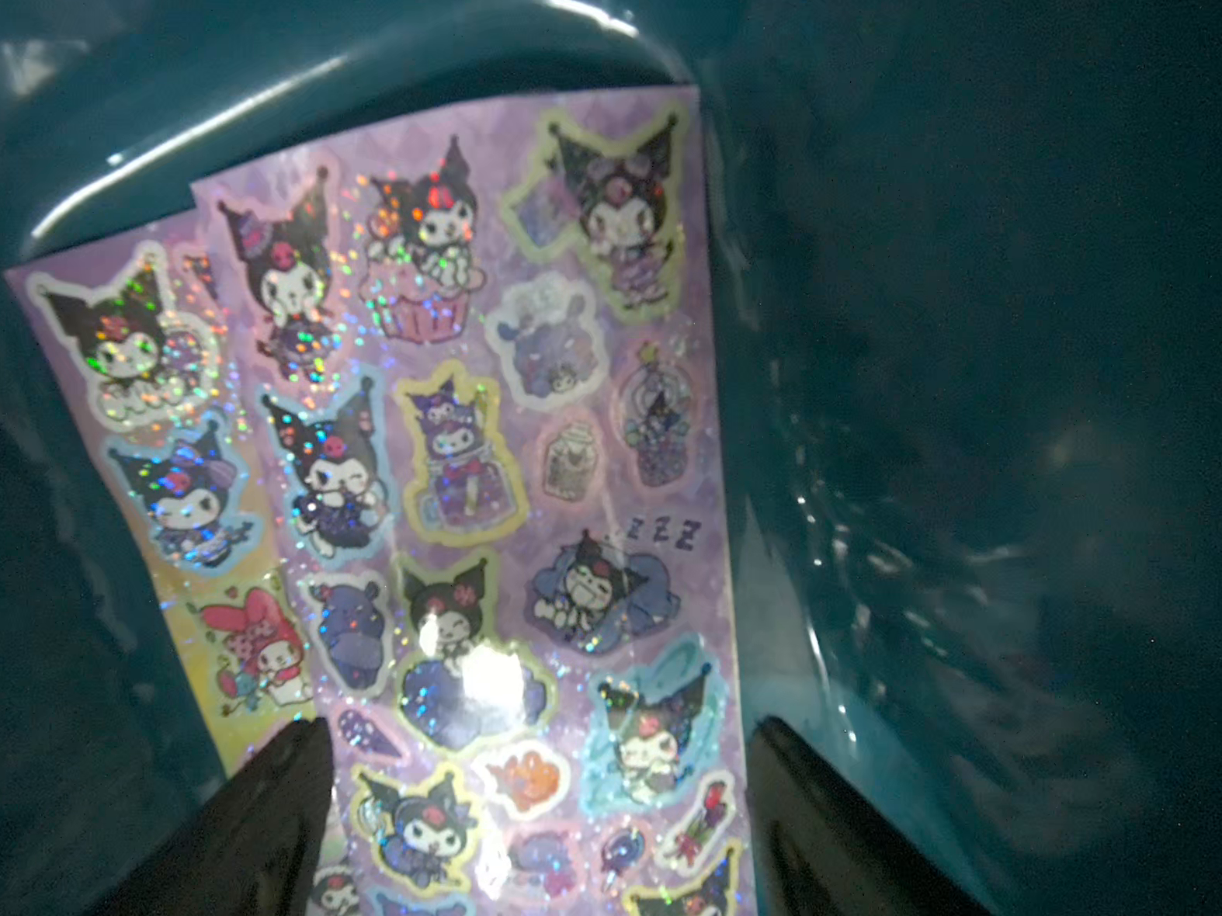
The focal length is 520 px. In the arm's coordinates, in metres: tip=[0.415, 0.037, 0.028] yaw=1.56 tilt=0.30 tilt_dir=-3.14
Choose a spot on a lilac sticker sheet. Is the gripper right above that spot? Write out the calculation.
Lilac sticker sheet: pixel (461, 261)
Going straight down, the gripper lands at: (540, 713)
Error right in the picture ≈ -0.013 m
Error up in the picture ≈ 0.079 m
Picture right, in the arm's axes = (cos(yaw), sin(yaw)) = (cos(1.56), sin(1.56)) = (0.011, 1.000)
Picture up, in the arm's axes = (-sin(yaw), cos(yaw)) = (-1.000, 0.011)
Move = error right × picture right + error up × picture up = -0.013 × (0.011, 1.000) + 0.079 × (-1.000, 0.011) = (-0.079, -0.012) m
Target = tip + move = (0.415, 0.037) + (-0.079, -0.012) = (0.336, 0.025) m
Length of the move = √((-0.079)² + (-0.012)²) = 0.080 m
Lined up (within 0.02 m)? 0.080 ≥ 0.02, so no
